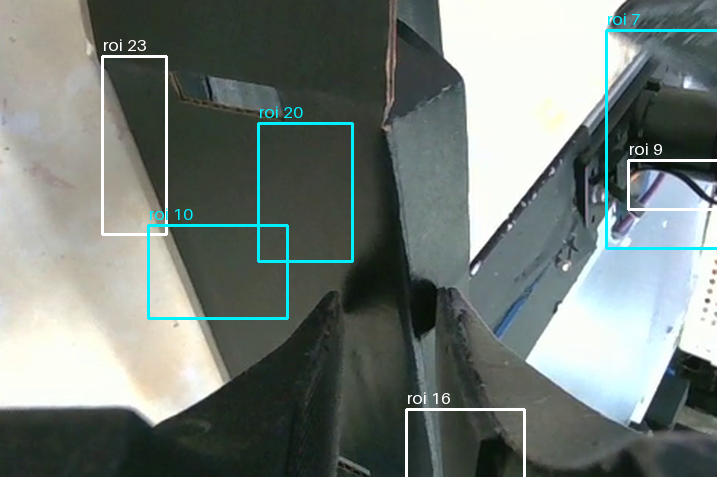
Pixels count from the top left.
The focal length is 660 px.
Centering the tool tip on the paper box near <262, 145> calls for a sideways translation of 26 mm to the left.
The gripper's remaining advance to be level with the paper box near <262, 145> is 16 mm.
